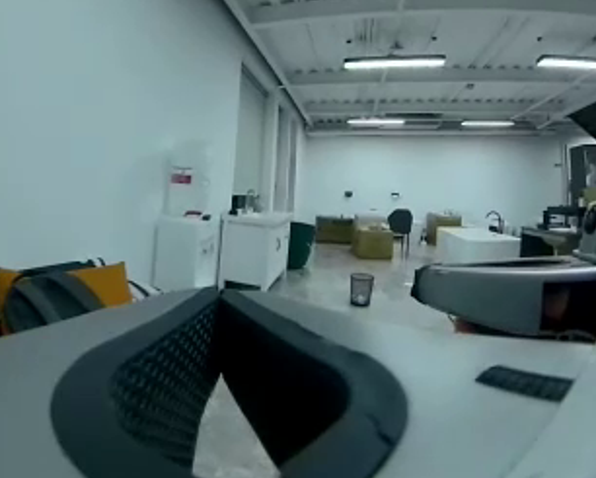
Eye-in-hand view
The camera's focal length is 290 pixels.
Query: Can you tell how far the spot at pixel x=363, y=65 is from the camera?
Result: approximately 3.10 m
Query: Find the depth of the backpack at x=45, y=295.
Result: approximately 0.74 m
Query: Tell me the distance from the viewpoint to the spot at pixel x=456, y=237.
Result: approximately 4.32 m
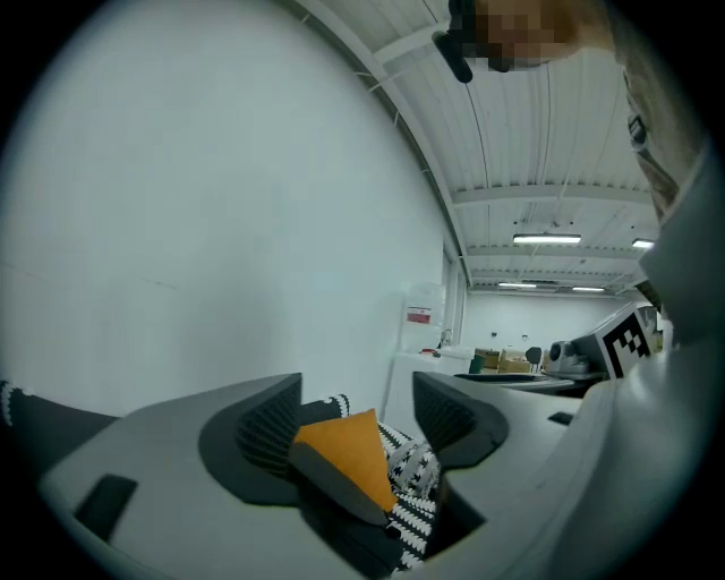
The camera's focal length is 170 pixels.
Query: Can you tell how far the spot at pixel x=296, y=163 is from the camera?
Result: approximately 0.55 m
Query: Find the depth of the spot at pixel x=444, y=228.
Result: approximately 2.55 m
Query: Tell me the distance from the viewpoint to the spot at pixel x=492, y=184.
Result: approximately 1.73 m
